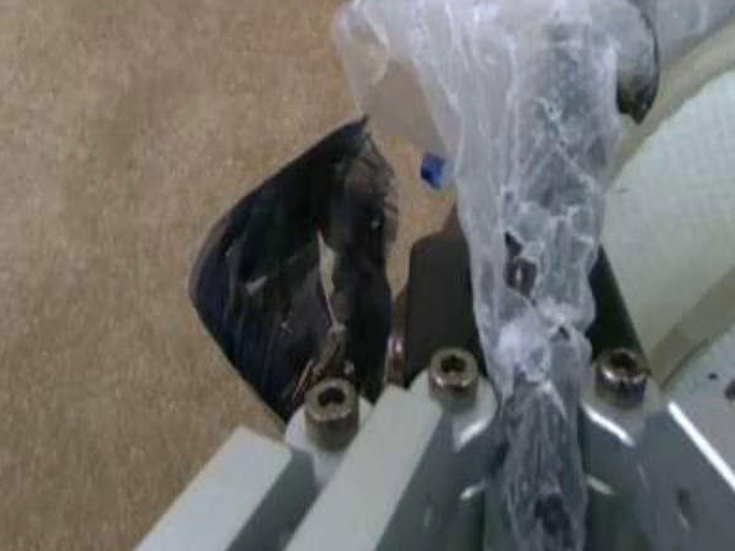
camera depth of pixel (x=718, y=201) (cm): 13
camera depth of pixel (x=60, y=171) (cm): 49
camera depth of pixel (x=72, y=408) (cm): 42
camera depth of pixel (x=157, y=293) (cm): 46
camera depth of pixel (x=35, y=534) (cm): 38
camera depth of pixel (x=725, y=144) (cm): 13
